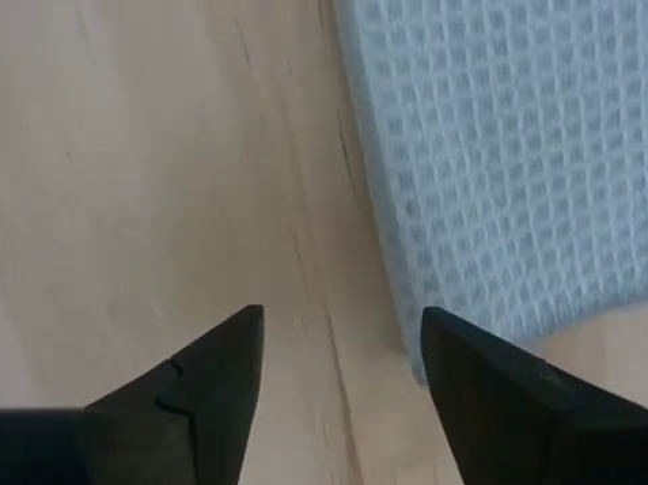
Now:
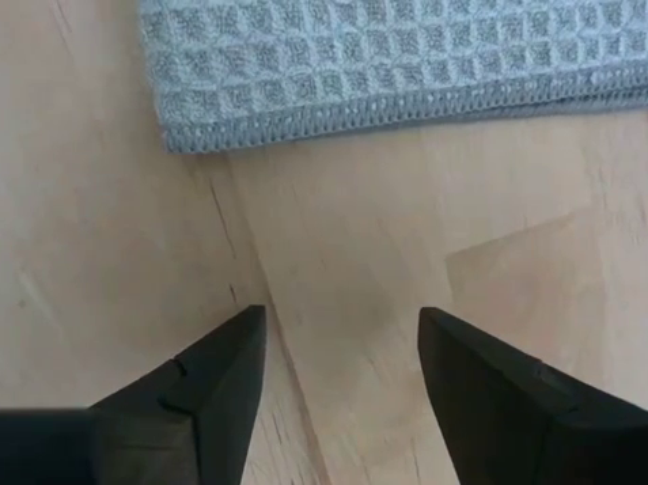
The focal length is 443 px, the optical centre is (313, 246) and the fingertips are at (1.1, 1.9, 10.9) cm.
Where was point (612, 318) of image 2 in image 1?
[612, 373]
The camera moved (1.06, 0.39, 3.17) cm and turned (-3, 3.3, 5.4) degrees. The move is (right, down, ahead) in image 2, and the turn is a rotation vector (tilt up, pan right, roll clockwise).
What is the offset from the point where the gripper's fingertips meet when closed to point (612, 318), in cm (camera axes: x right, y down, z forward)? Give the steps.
Same point in image 1: (612, 373)
Lens distortion: small
With the camera's turn undone = (612, 373) rotated by (3, -3.3, -5.4) degrees = (582, 318)
Parallax in x = 582 - 612 = -30 px
Pixels from centre = 582 - 313 = 269 px
Depth = (focal length * move right - pixels from centre * move ahead) / parallax = (443 * 1.06 - 269 * 3.17) / (-30) = (469.58 - 852.73) / (-30) = -383.15 / (-30) = 12.8 cm
Right of the camera = (x - centre x) * depth / focal length = (612 - 313) * 12.8 / 443 = 8.6 cm
Down from the camera = (y - centre y) * depth / focal length = (318 - 246) * 12.8 / 443 = 2.1 cm
Offset = (right, down, depth) - fingertips = (8.6, 2.1, 12.8) - (1.1, 1.9, 10.9) = (7.5, 0.2, 1.9) cm
Between the fingers? no
